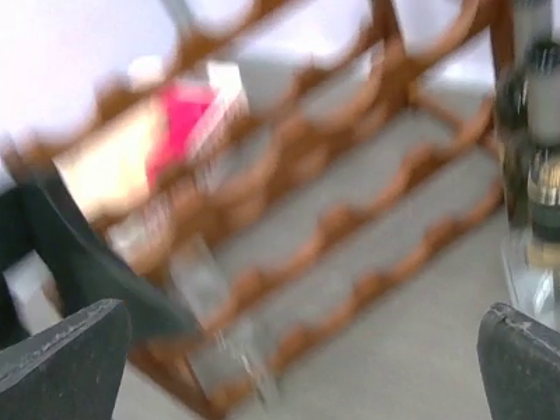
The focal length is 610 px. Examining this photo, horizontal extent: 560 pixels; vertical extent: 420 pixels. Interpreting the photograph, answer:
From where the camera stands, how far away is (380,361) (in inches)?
23.33

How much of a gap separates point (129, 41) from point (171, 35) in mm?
89

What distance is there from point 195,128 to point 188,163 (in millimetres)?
157

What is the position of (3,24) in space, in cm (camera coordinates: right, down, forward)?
(-37.4, -25.1, 85.2)

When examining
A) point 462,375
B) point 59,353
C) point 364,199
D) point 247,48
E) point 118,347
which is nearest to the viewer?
point 59,353

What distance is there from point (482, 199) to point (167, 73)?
0.360m

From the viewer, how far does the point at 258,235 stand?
761 millimetres

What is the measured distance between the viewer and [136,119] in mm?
817

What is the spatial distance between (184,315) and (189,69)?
0.346 meters

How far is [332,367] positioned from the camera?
0.610 meters

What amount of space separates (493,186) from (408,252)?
123 mm

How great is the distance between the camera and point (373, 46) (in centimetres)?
70.2

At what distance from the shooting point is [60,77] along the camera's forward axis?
36.78 inches

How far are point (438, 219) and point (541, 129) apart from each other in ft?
0.906

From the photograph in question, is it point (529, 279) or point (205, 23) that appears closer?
point (529, 279)

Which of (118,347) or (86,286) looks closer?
(118,347)

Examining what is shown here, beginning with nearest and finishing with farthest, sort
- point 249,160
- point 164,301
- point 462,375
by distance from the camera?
1. point 164,301
2. point 462,375
3. point 249,160

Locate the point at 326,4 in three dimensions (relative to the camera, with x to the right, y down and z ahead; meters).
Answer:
(0.068, -0.290, 0.872)

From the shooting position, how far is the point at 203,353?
26.76 inches

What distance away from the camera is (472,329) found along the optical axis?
1.892ft

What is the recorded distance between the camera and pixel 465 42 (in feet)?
1.574

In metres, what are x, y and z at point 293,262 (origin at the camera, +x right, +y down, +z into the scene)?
(0.013, 0.047, 0.537)

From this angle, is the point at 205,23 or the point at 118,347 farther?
the point at 205,23
